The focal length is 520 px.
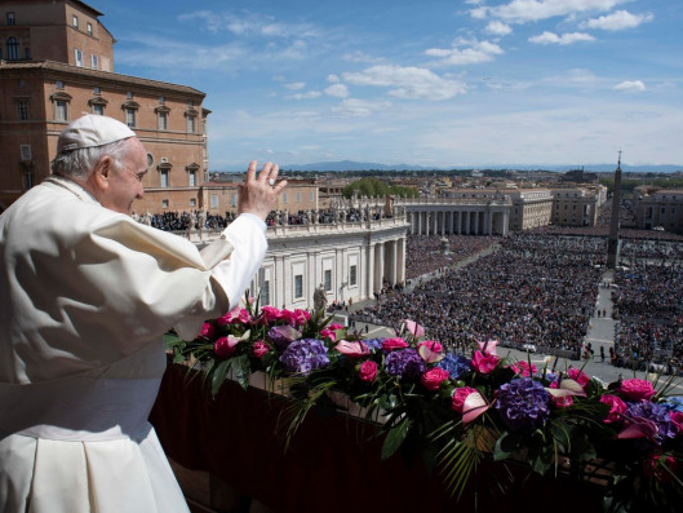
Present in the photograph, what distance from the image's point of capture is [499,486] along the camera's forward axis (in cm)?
312

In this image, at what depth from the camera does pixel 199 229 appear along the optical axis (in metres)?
27.7

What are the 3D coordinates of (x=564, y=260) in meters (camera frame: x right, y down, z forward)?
(26.04, 0.45, 59.78)

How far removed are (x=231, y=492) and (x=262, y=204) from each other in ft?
12.5

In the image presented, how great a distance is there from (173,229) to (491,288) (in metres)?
25.6

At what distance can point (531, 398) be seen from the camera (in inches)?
116

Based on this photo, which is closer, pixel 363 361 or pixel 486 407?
pixel 486 407

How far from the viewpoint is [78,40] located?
31.7 m

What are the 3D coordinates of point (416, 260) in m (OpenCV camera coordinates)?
(8.96, 0.46, 61.54)

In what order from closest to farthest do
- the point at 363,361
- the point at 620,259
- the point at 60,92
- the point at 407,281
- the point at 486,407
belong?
1. the point at 486,407
2. the point at 363,361
3. the point at 60,92
4. the point at 407,281
5. the point at 620,259

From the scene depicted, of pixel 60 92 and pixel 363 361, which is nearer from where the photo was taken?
pixel 363 361

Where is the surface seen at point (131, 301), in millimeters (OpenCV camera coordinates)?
(-705, 151, 1748)

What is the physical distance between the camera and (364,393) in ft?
11.8

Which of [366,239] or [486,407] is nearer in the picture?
[486,407]

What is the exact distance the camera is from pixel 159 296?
1752mm

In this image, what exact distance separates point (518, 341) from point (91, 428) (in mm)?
28595

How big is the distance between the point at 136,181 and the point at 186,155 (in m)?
35.5

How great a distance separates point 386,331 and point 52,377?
94.0 feet

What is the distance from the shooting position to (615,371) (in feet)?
80.1

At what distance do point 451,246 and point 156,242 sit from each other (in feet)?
258

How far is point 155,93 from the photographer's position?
33168mm

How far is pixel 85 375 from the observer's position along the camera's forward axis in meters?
1.99

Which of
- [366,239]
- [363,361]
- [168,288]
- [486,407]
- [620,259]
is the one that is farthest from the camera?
[620,259]
